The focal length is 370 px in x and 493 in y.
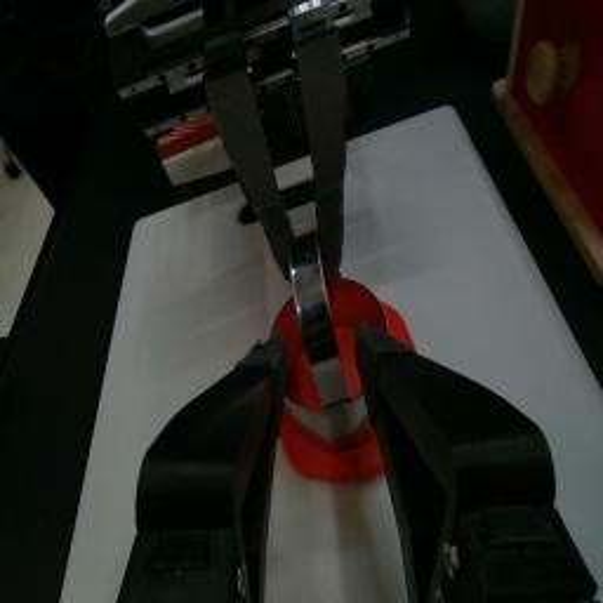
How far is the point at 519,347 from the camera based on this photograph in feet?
0.620

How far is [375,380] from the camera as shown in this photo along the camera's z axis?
0.396ft

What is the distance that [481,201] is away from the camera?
0.240 metres

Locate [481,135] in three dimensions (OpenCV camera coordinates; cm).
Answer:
(13.4, -9.2, 26.8)

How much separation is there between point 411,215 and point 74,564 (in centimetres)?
25.6

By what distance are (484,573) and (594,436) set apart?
0.456ft

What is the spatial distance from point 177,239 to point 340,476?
20.5cm

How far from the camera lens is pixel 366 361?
0.424 ft

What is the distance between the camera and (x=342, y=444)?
6.94 inches

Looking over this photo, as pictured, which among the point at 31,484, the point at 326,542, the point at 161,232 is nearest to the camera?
the point at 326,542

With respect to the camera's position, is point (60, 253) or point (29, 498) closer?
point (29, 498)

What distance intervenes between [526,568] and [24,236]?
2362 mm

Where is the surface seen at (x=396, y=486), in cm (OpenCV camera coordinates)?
(2.9, 4.1, 10.8)

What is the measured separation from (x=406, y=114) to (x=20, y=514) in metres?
0.345

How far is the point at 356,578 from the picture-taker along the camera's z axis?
0.161 meters

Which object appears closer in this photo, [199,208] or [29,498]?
[29,498]

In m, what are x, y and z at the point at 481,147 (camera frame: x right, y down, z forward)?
(0.131, -0.083, 0.263)

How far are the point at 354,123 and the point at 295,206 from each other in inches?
3.24

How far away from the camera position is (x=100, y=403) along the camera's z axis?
0.248 metres

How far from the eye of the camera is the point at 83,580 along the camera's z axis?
0.194 m

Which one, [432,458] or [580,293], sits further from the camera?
[580,293]

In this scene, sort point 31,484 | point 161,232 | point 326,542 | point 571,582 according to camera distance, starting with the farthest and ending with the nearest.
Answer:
1. point 161,232
2. point 31,484
3. point 326,542
4. point 571,582

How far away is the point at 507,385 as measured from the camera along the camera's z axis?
7.16 inches
